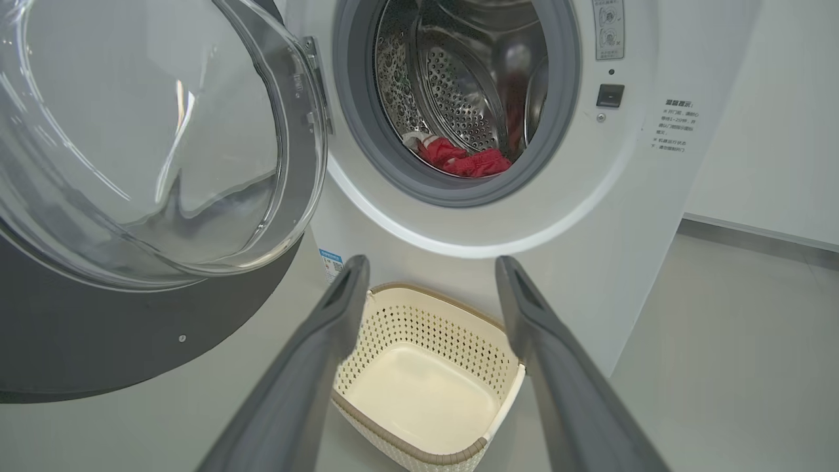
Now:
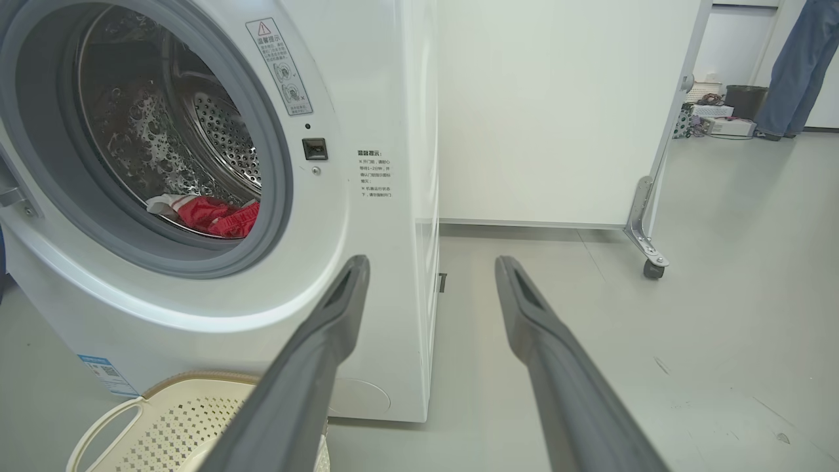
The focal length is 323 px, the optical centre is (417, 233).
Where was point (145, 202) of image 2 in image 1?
[401, 135]
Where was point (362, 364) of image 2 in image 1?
[566, 316]
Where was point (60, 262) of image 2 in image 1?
[336, 173]
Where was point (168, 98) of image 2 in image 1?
[410, 50]
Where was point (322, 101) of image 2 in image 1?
[641, 47]
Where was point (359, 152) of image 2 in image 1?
[668, 101]
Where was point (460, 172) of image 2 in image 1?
hidden
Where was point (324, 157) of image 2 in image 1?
[615, 105]
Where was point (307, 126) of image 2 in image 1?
[610, 71]
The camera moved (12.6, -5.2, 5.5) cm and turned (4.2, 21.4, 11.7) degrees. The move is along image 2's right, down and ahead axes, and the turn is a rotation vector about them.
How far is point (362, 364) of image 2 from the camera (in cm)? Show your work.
Match in image 1: (566, 316)
Lens distortion: small
Corrected for the turn = (566, 316) rotated by (-4.2, -21.4, -11.7) degrees = (452, 314)
Shift in x = 452 - 362 = 90 px
Pixels from centre = 452 - 417 = 35 px
Depth = (focal length * move right - pixels from centre * move ahead) / shift = (323 * 12.6 - 35 * 5.5) / 90 = (4069.8 - 192.5) / 90 = 3877.3 / 90 = 43.1 cm
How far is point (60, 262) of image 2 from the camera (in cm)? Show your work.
Match in image 1: (336, 173)
Lens distortion: too large to triangulate
Depth by eye ≈ 39.1 cm
